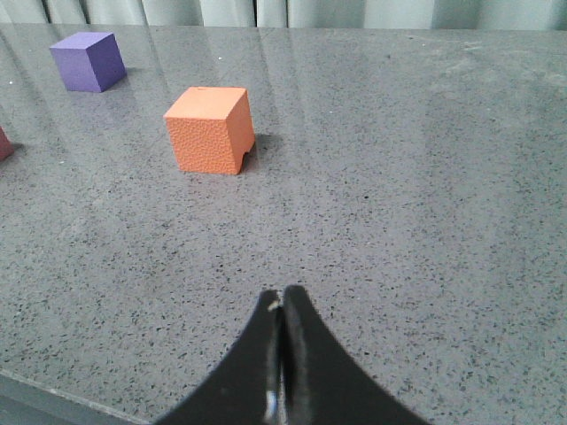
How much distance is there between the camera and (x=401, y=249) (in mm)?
317

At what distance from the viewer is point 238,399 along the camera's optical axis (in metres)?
0.07

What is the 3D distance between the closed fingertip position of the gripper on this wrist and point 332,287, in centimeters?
18.3

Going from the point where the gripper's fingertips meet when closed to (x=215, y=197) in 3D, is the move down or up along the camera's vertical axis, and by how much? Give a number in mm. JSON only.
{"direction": "up", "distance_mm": 36}

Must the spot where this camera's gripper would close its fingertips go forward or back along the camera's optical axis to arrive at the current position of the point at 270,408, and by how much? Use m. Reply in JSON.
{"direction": "back", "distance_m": 0.051}

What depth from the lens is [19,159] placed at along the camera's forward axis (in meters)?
0.47

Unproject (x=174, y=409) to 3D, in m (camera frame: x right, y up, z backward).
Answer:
(-0.016, -0.031, -0.065)

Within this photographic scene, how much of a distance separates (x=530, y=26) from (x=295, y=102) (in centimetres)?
37.8

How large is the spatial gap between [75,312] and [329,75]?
41.1 cm

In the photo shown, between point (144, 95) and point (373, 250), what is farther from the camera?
point (144, 95)

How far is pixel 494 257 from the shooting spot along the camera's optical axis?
0.30 m

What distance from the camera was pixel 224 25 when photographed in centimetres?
77.2

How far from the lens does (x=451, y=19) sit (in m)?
0.66

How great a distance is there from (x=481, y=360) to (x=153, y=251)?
0.775 feet

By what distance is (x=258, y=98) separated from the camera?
21.04 inches

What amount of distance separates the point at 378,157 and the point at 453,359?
0.21 meters

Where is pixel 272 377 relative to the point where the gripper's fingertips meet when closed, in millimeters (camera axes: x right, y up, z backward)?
(-4, 2, 42)

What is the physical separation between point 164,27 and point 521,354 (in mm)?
757

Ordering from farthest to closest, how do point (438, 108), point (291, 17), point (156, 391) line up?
point (291, 17) → point (438, 108) → point (156, 391)

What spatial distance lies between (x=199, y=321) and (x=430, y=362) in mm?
142

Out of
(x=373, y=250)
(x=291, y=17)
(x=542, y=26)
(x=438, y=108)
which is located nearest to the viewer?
(x=373, y=250)

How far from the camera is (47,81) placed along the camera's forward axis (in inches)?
25.03

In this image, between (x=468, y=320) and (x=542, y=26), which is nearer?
(x=468, y=320)

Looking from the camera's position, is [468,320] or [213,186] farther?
[213,186]

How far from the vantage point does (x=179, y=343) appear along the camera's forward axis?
0.27 meters

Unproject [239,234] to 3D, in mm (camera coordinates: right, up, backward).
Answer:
(-33, -25, -346)

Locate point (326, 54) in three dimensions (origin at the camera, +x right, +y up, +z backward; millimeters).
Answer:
(65, 210, -622)
